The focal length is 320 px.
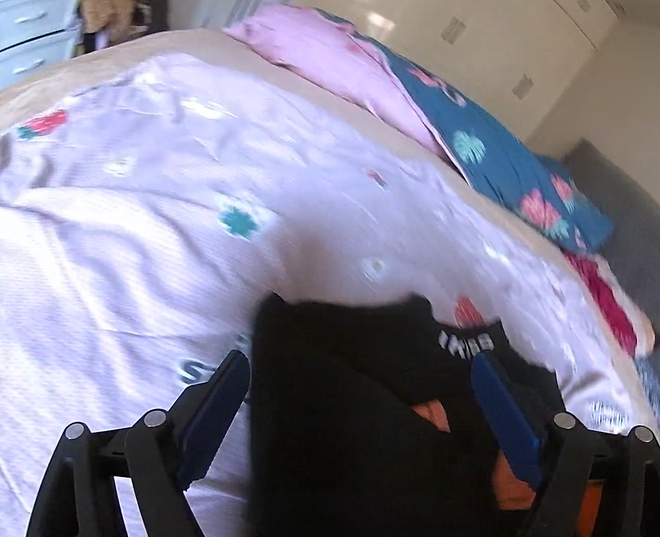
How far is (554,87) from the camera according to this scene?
77.12 inches

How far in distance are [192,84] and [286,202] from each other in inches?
11.86

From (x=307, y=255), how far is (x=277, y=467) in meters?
0.198

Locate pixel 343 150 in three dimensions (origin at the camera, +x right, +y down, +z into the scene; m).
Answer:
(0.022, -0.206, 0.523)

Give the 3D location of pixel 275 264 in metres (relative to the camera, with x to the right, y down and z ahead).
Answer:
(-0.049, -0.004, 0.280)

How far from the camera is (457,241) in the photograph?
0.525 metres

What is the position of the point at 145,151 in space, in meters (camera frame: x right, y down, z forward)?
(-0.203, -0.125, 0.283)

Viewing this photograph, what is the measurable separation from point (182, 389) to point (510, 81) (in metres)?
2.985

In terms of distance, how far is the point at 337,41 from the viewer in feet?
2.931

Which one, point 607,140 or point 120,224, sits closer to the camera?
point 120,224

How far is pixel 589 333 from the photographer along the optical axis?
0.579 meters

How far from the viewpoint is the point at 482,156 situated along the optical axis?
914 millimetres

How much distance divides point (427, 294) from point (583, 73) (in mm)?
3142

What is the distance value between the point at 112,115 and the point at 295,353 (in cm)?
36.8

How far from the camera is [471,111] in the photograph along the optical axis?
36.75 inches

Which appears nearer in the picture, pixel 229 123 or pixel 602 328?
pixel 229 123

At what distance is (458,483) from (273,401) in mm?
157

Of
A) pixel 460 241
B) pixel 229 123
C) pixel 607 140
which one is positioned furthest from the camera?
pixel 607 140

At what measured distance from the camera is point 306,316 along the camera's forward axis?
9.62 inches

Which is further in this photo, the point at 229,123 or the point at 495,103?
the point at 495,103

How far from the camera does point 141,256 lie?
20.9 centimetres

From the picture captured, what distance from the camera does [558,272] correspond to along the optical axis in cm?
75.2

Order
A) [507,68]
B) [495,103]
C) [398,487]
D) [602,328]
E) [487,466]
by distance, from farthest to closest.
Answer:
[495,103], [507,68], [602,328], [487,466], [398,487]
